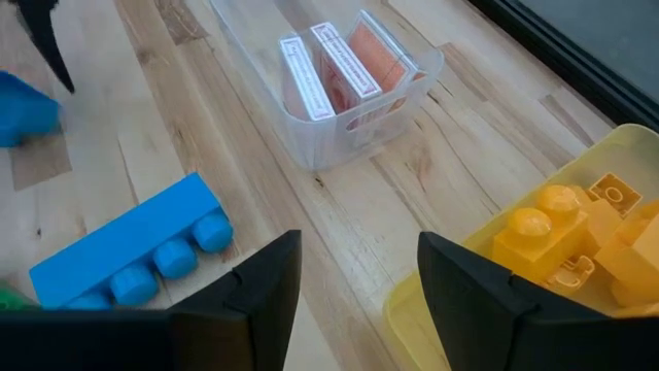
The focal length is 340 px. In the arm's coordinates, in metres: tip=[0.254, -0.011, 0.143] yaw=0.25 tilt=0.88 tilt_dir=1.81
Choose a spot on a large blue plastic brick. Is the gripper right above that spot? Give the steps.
Large blue plastic brick: pixel (97, 274)
Going straight down, the gripper lands at: (340, 322)
Offset right in the image ~ -0.169 m
Offset up in the image ~ 0.025 m
Image right, in the arm's axes = (cos(yaw), sin(yaw)) = (cos(0.25), sin(0.25)) = (0.969, 0.247)
Image up, in the arm's axes = (-sin(yaw), cos(yaw)) = (-0.247, 0.969)
Move = offset right * image right + offset up * image up = -0.169 * (0.969, 0.247) + 0.025 * (-0.247, 0.969) = (-0.170, -0.018) m
New position = tip + move = (0.254, -0.011) + (-0.170, -0.018) = (0.084, -0.029) m
Distance to move = sqrt((-0.170)**2 + (-0.018)**2) = 0.171 m
Lined up (within 0.02 m)? 0.171 >= 0.02, so no
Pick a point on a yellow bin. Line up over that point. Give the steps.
Yellow bin: pixel (623, 155)
Going straight down, the gripper lands at: (340, 322)
Offset right in the image ~ 0.233 m
Offset up in the image ~ 0.124 m
Image right, in the arm's axes = (cos(yaw), sin(yaw)) = (cos(0.25), sin(0.25)) = (0.969, 0.247)
Image up, in the arm's axes = (-sin(yaw), cos(yaw)) = (-0.247, 0.969)
Move = offset right * image right + offset up * image up = 0.233 * (0.969, 0.247) + 0.124 * (-0.247, 0.969) = (0.195, 0.178) m
New position = tip + move = (0.254, -0.011) + (0.195, 0.178) = (0.449, 0.167) m
Distance to move = sqrt(0.195**2 + 0.178**2) = 0.264 m
Lined up before the move (within 0.02 m)? 0.264 >= 0.02, so no
